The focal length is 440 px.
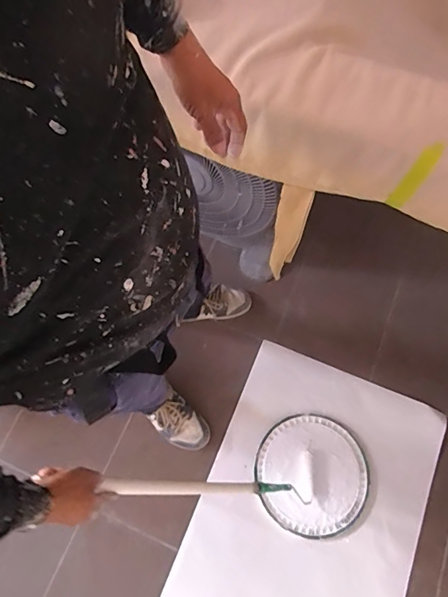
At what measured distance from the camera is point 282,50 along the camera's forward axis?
62.6cm

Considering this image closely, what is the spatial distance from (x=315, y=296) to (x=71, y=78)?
130.4 centimetres

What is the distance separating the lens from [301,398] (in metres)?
1.341

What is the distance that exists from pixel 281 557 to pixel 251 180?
3.244 ft

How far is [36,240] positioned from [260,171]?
55.2cm

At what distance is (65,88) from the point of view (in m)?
0.198

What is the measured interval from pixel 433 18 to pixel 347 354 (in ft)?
2.991

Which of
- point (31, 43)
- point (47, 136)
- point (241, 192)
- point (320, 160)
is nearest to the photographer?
point (31, 43)

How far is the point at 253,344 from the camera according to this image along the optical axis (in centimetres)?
141.8

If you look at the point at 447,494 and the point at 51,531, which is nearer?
the point at 447,494

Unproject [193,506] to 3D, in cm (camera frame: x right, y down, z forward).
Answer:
(-8.4, 57.3, 126.4)

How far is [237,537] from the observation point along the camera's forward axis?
1.226m

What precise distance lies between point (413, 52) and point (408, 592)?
51.91 inches

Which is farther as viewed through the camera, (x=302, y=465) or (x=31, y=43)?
(x=302, y=465)

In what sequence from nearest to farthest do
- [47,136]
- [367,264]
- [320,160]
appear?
[47,136], [320,160], [367,264]

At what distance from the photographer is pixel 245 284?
146.6 centimetres

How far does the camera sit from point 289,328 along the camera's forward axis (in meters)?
1.423

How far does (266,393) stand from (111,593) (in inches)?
27.07

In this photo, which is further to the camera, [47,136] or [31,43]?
[47,136]

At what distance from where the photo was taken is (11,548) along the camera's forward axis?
62.58 inches

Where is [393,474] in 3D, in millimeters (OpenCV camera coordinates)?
(478, 493, 1278)

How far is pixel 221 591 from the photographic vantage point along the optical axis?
3.864 feet

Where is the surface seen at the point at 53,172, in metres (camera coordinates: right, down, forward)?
(-0.082, -0.060, 0.209)
